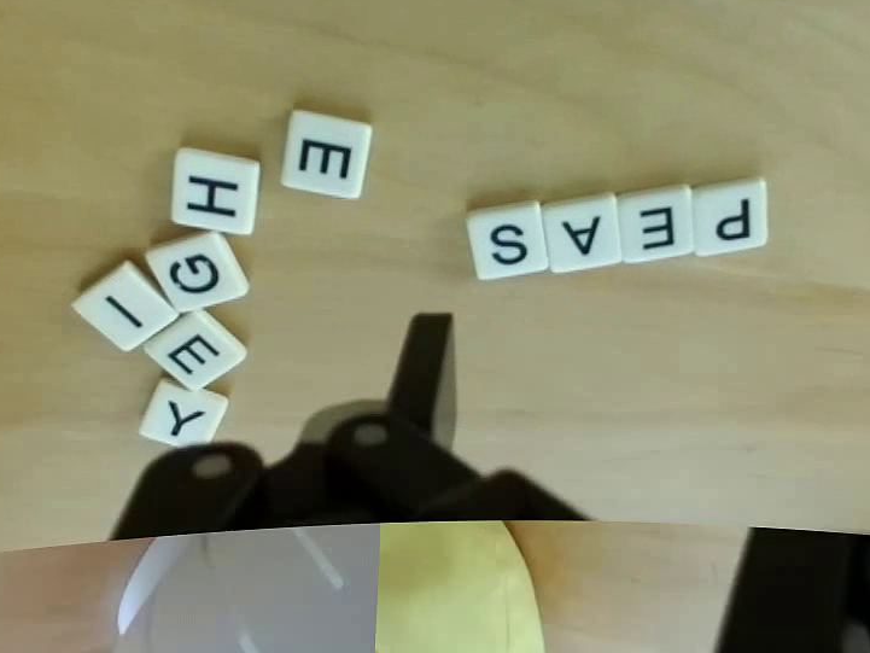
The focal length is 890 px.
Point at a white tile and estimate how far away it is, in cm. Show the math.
Pixel: (120, 304)
Edges: (99, 280), (149, 337)
Span in pixels = sqrt((149 - 99)**2 + (337 - 280)**2) = 76 px
Physical span ~ 1.9 cm
Depth = focal length * physical span / span in pixels = 890 * 1.9 / 76 = 22.2 cm
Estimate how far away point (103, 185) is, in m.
0.210
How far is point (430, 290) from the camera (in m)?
0.231
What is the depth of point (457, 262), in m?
0.228
